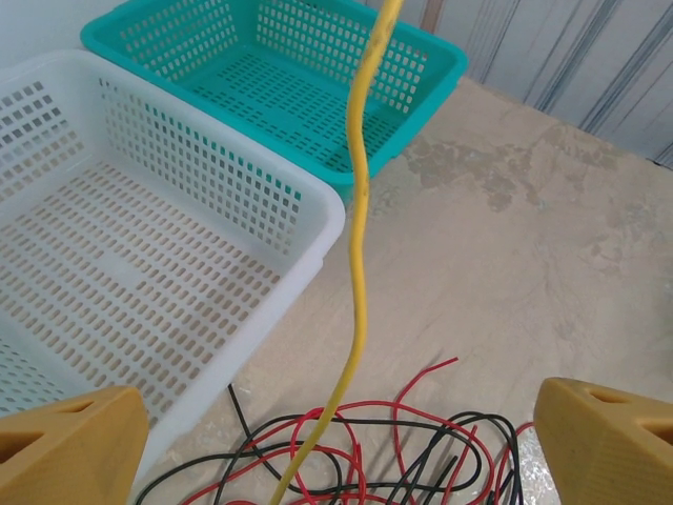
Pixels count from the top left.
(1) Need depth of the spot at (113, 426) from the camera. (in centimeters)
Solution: 8.2 centimeters
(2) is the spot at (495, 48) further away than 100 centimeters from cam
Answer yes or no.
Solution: no
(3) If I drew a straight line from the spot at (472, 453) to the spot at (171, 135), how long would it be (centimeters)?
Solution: 39.1 centimeters
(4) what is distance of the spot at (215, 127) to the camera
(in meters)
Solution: 0.358 meters
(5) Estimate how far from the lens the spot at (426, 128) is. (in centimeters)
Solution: 54.3 centimeters
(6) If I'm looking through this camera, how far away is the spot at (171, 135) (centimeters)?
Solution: 39.3 centimeters
